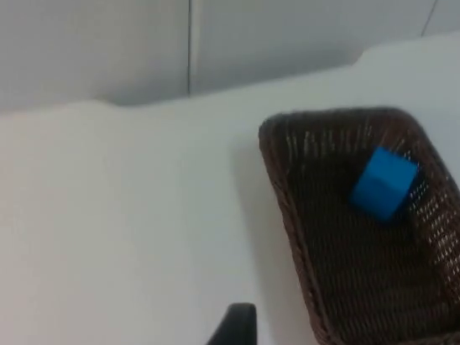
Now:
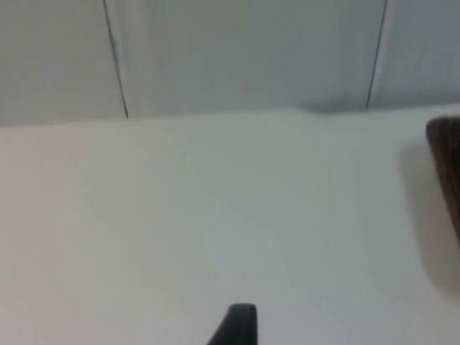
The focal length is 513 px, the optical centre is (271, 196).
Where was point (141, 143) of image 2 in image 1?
out of view
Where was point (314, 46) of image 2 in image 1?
[101, 19]
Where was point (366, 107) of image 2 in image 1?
[187, 90]
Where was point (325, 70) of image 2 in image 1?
[124, 49]
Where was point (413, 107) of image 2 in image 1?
[245, 81]
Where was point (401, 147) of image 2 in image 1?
[233, 147]
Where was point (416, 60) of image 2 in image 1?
[242, 27]
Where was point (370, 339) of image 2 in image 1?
out of view
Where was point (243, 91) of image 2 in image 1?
[7, 85]
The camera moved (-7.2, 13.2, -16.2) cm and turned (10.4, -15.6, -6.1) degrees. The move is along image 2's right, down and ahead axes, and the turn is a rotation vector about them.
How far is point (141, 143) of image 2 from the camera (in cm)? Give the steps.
In image 1: out of view, so can't triangulate
Estimated depth ≈ 75.9 cm
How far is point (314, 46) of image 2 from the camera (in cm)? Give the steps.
In image 1: (101, 19)
Lens distortion: small
Without the rotation = (101, 19) rotated by (-10.4, 15.6, 6.1) degrees = (264, 116)
Disparity in y = 116 - 46 = 70 px
Pixels from centre = 116 - 196 = -80 px
Depth = (focal length × move down - pixels from centre × move ahead) / disparity = (513 × 13.2 - (-80) × (-16.2)) / 70 = (6771.6 - 1296) / 70 = 5475.6 / 70 = 78.2 cm
